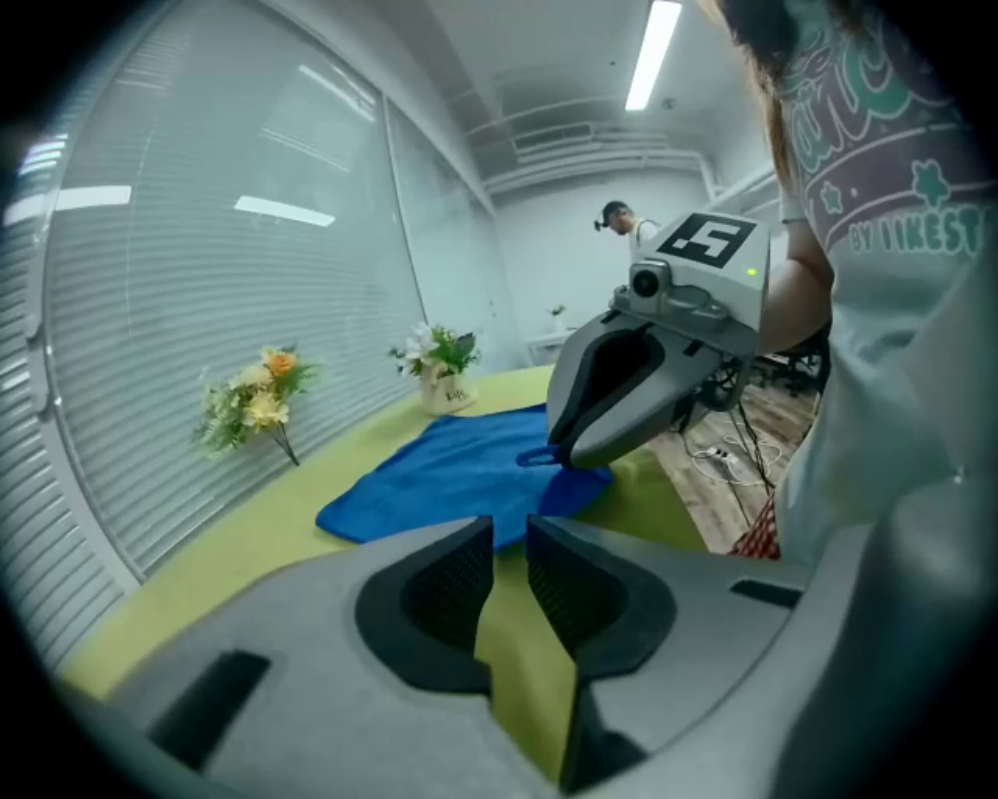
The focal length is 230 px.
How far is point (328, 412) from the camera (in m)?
0.49
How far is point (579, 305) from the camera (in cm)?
273.1
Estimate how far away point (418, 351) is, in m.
0.43
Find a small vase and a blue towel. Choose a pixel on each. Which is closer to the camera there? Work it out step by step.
Small vase: pixel (445, 395), depth ≈ 48.3 cm
Blue towel: pixel (459, 470), depth ≈ 25.8 cm
Comparison: 25.8 < 48.3
Answer: blue towel
